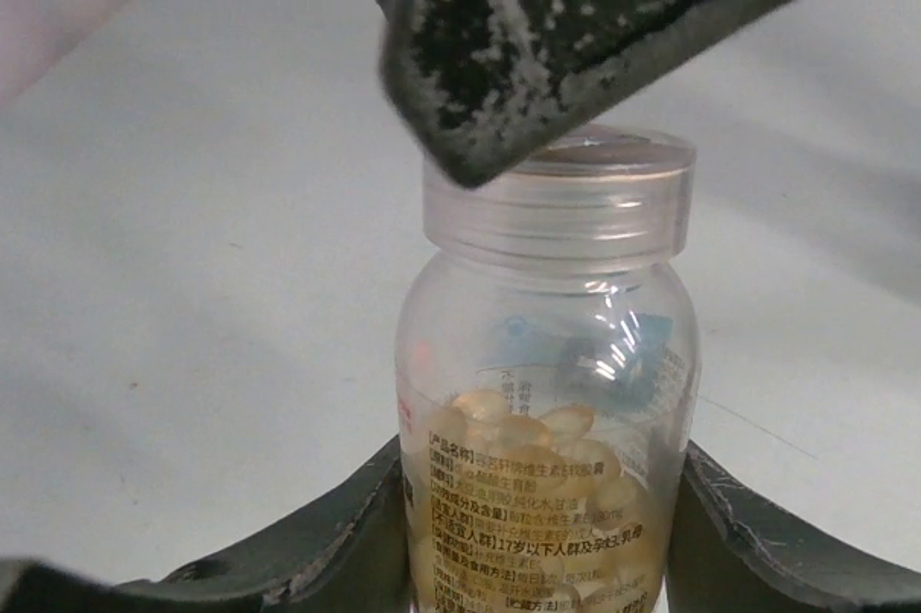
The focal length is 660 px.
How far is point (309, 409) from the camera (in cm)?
37.0
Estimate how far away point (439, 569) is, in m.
0.109
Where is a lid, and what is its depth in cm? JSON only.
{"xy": [585, 212], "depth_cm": 8.6}
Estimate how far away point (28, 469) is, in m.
0.360
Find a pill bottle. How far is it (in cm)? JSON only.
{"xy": [548, 338], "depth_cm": 9.0}
